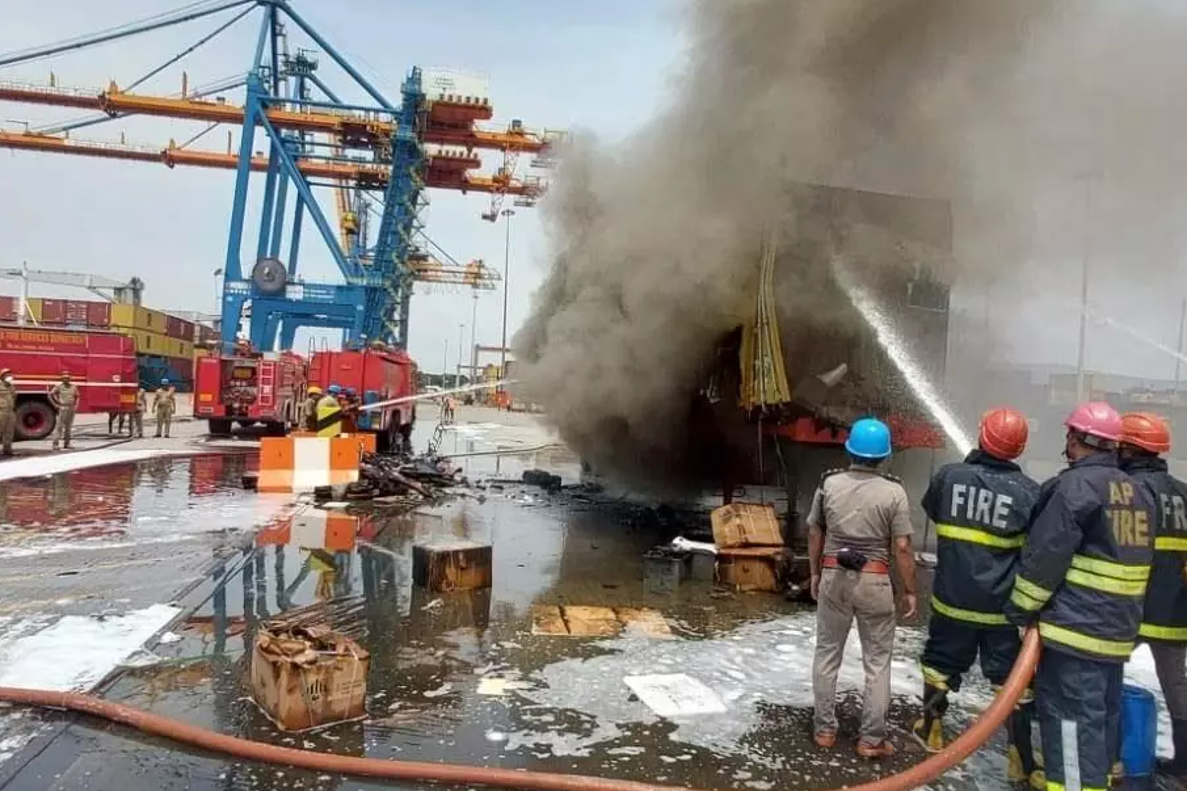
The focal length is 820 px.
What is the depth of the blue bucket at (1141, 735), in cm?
346.9
